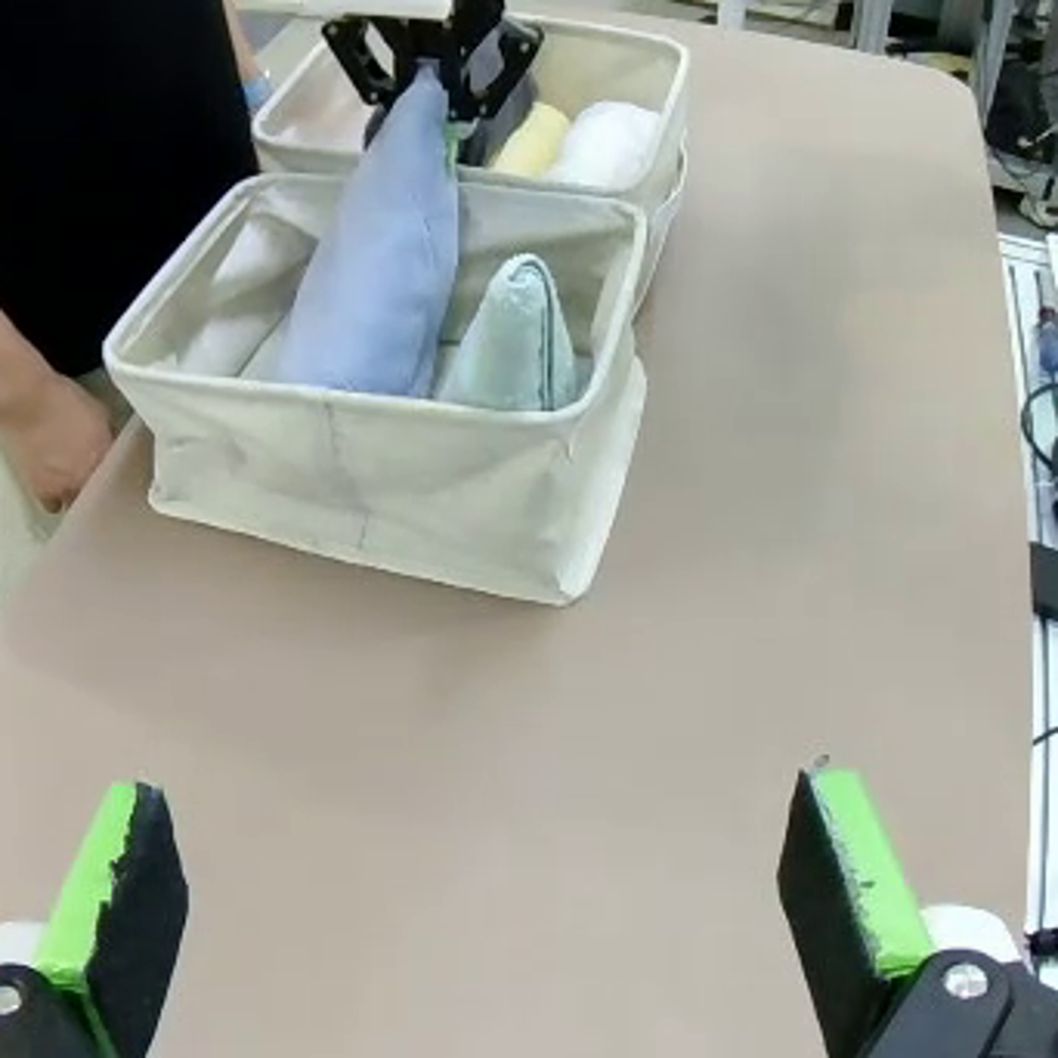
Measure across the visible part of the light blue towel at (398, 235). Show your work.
Actual size ~ 7.3 cm
Endpoints: (334, 221), (458, 249)
Apparent size = sqrt((458 - 334)**2 + (249 - 221)**2) = 127 px
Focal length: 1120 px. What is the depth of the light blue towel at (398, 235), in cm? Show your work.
Distance from the camera = focal length * actual size / apparent size = 1120 * 7.3 / 127 = 64.4 cm
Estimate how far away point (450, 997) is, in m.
0.484
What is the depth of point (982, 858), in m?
0.515
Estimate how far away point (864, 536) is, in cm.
65.7
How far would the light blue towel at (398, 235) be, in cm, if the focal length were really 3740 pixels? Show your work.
Distance from the camera = focal length * actual size / apparent size = 3740 * 7.3 / 127 = 215.0 cm
